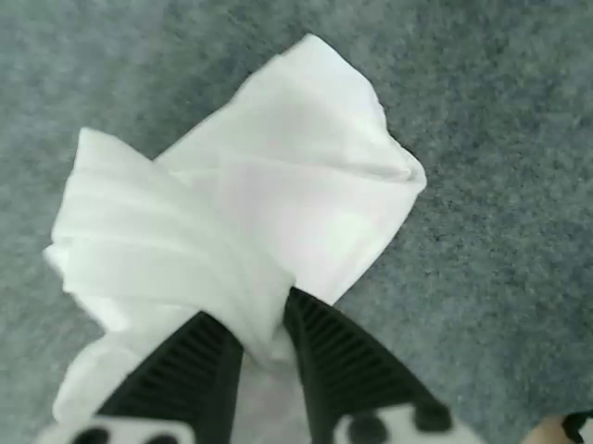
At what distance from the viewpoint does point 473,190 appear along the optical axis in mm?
232

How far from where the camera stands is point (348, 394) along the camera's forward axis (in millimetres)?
84

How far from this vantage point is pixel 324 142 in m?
0.22

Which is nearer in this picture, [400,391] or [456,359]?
[400,391]

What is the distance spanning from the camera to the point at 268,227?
0.23 meters

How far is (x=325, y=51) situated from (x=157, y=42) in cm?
9.9

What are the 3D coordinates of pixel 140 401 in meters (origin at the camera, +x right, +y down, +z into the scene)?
(-0.030, 0.034, 0.081)

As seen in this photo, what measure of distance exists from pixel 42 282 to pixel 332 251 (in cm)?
16.5

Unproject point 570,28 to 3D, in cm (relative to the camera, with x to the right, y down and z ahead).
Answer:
(15.5, -11.0, 23.5)

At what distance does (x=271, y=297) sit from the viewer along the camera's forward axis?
0.420 feet

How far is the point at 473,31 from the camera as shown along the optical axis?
23.6 centimetres

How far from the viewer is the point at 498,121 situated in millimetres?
233

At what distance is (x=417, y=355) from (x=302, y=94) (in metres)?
0.15

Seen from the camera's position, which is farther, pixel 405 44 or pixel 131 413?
pixel 405 44

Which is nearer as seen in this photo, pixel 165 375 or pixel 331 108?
pixel 165 375

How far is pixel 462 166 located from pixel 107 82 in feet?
0.68

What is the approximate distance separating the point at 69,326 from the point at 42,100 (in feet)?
0.43

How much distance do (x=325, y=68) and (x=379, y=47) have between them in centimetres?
4.2

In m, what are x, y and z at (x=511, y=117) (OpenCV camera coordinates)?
(0.121, -0.059, 0.233)

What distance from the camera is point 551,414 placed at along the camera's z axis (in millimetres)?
227

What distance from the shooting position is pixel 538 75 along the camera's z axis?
0.23 metres
